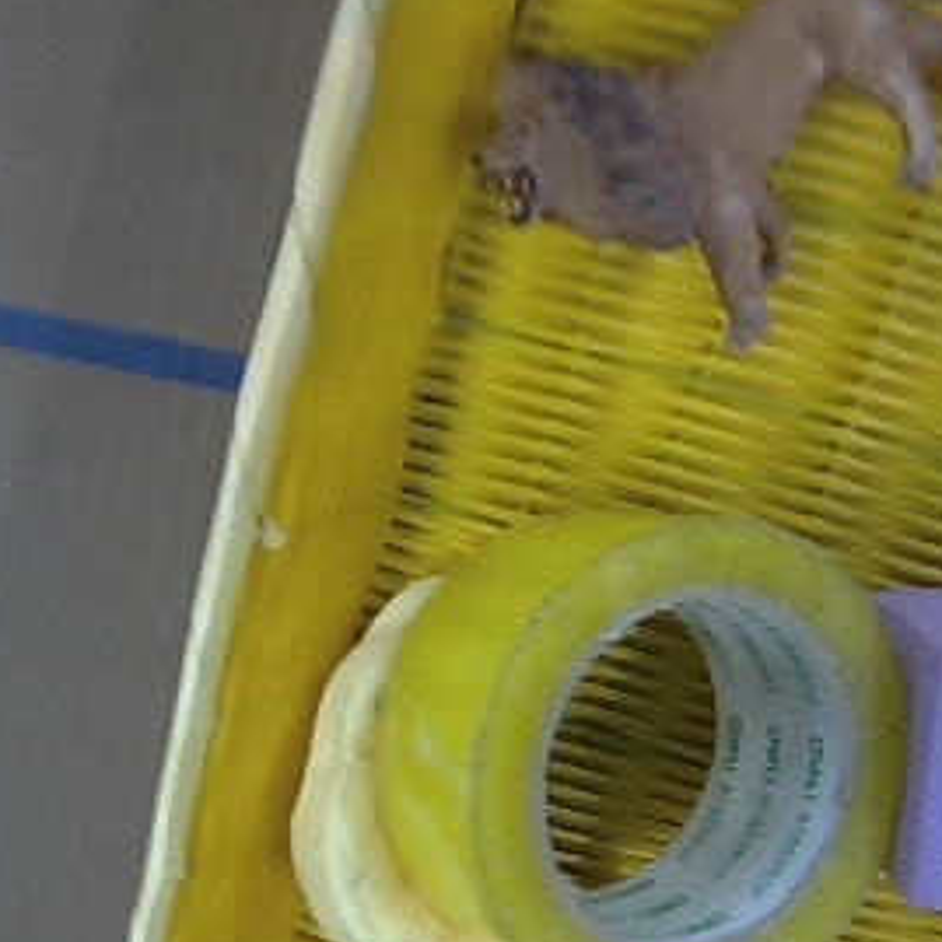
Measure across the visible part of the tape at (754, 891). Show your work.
Actual span ~ 12.7 cm
Opposite edges: (326, 763), (900, 777)
Span in pixels = sqrt((900 - 326)**2 + (777 - 763)**2) = 574 px
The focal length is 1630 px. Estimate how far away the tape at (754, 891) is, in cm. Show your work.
Depth = focal length * actual span / span in pixels = 1630 * 12.7 / 574 = 36.1 cm
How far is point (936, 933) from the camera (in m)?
0.43
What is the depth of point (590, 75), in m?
0.34
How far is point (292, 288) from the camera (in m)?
0.32
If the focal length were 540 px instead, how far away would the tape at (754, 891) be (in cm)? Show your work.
Depth = focal length * actual span / span in pixels = 540 * 12.7 / 574 = 11.9 cm
